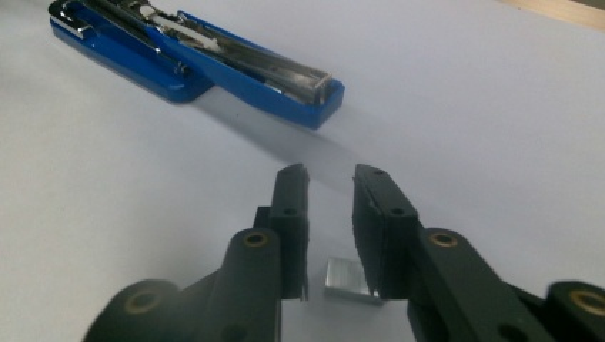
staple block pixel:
[351, 280]
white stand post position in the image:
White stand post not found.
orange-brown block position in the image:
No orange-brown block in view.
